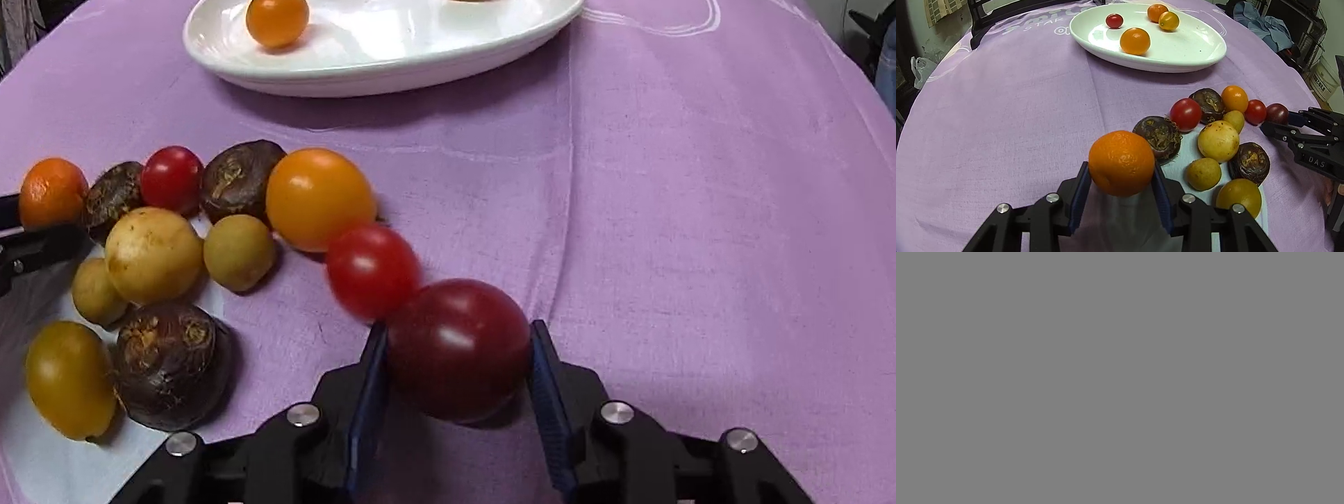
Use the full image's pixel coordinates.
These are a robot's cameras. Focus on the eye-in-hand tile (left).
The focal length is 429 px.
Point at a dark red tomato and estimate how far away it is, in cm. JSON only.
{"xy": [458, 348], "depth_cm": 9.7}
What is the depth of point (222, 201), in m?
0.14
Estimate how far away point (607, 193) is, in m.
0.16
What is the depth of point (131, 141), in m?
0.19
